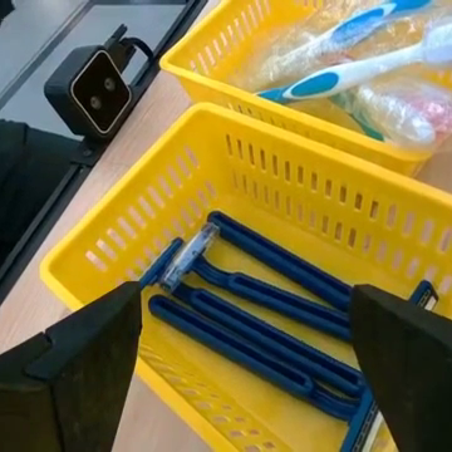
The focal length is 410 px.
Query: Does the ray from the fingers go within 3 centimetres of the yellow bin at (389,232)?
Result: No
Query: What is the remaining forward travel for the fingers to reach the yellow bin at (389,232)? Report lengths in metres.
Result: About 0.062 metres
